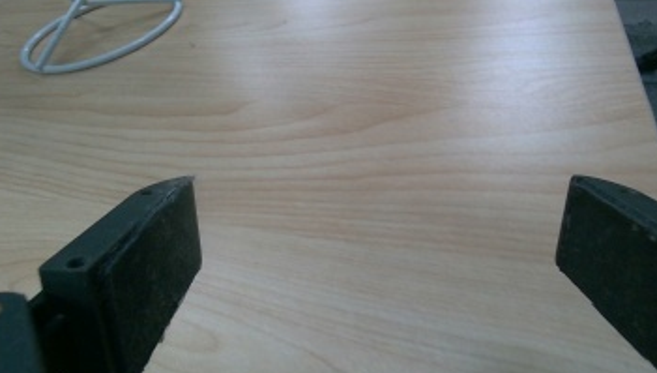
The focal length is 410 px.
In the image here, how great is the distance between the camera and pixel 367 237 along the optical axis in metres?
0.161

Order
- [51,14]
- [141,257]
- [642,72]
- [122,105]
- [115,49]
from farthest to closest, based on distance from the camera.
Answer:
[642,72] > [51,14] > [115,49] > [122,105] > [141,257]

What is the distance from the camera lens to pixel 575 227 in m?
0.088

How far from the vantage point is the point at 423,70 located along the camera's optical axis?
0.226m

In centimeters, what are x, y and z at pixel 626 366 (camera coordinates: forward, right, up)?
(11.4, 8.6, -5.2)

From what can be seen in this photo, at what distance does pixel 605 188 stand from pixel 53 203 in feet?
0.776

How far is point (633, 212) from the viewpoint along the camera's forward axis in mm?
74

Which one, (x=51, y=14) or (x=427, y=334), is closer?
(x=427, y=334)

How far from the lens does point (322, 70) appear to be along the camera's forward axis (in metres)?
0.246

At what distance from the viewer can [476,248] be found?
0.148m

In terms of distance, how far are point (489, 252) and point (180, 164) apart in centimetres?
15.4

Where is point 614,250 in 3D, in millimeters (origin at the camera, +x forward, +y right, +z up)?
(77, 56, -12)

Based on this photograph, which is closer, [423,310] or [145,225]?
[145,225]

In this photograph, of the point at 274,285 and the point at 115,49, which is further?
the point at 115,49

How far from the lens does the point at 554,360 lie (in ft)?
0.390

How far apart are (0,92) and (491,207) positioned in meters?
0.351

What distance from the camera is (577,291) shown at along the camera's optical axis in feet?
0.428

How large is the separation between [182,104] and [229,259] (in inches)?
4.96

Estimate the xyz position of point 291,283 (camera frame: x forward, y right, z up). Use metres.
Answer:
(0.154, -0.014, -0.036)

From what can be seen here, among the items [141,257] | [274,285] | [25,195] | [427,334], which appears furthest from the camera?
[25,195]

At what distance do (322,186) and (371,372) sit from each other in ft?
0.268

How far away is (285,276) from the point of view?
15.7 cm

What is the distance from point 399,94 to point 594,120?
0.093m
